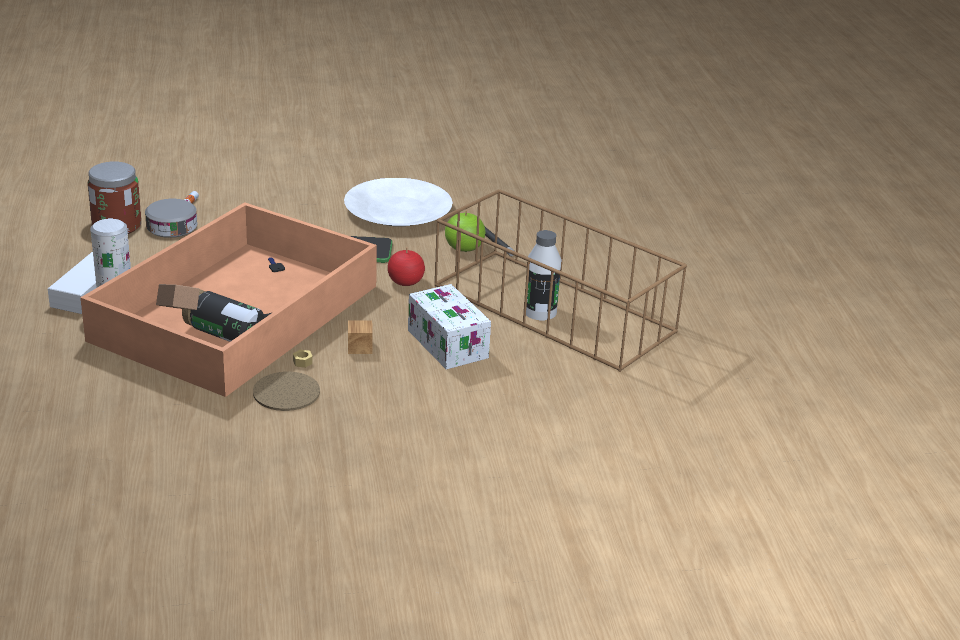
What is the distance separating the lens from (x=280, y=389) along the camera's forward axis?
1.992m

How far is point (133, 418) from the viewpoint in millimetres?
1922

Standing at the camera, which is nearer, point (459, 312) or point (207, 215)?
point (459, 312)

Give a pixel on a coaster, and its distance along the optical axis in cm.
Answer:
(286, 391), 198.9 cm

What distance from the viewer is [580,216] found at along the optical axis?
8.251 ft

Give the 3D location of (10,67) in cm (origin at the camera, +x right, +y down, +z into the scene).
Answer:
(-99.0, -53.3, 298.8)

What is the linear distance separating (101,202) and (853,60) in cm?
180.9

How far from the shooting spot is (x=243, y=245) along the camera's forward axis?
7.715 feet

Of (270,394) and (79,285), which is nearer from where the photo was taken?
(270,394)

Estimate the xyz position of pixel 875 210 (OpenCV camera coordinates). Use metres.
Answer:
(0.724, -0.201, 2.595)

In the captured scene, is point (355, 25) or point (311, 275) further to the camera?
point (355, 25)

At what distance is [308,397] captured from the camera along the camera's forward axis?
197.9 centimetres

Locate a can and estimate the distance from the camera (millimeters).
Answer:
(109, 249), 2103 millimeters

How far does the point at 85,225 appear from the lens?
2.395 m

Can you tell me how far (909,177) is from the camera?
2728 mm

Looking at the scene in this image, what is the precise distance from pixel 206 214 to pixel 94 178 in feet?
0.696

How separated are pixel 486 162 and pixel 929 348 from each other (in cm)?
91.7

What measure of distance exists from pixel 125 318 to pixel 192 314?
0.352 feet

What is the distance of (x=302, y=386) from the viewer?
2.002m
